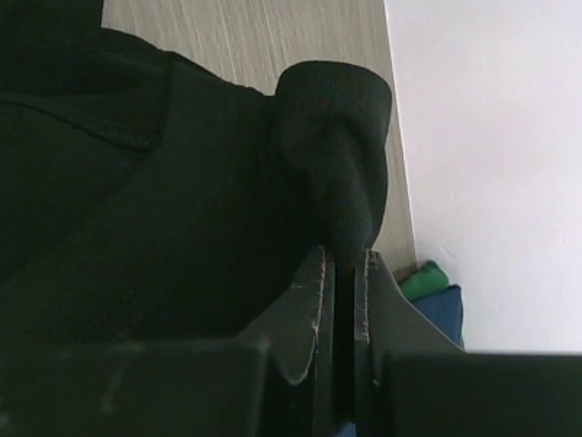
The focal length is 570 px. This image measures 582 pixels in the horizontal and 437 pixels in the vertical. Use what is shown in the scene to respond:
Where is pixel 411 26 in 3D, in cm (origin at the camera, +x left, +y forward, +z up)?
(-11.9, 54.5, 19.0)

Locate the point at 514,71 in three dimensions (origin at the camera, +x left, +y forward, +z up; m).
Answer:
(-0.199, 0.481, 0.131)

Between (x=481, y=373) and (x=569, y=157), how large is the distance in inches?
19.62

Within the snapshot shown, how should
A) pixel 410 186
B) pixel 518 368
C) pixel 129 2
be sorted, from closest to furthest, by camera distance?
pixel 518 368, pixel 129 2, pixel 410 186

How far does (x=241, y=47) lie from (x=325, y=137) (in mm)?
316

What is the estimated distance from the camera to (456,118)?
0.544 meters

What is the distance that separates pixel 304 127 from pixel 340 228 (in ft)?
0.118

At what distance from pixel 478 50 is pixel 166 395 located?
52.6 centimetres

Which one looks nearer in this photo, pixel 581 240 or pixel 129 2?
pixel 129 2

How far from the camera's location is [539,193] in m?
0.504

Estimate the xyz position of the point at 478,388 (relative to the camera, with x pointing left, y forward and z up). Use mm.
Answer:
(-11, 34, -10)

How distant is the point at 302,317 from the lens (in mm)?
96

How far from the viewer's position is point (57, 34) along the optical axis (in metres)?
0.333

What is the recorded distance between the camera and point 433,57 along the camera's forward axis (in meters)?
0.539

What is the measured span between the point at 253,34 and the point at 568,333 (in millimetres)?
407

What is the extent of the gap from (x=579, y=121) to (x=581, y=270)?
0.464ft

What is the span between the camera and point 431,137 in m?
0.573

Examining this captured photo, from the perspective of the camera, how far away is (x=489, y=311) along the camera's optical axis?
0.598 meters

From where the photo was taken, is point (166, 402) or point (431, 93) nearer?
point (166, 402)

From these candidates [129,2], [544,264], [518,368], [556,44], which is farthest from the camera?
[544,264]

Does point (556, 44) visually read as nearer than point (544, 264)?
Yes

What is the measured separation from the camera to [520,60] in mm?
474

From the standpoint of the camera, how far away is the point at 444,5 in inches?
20.08
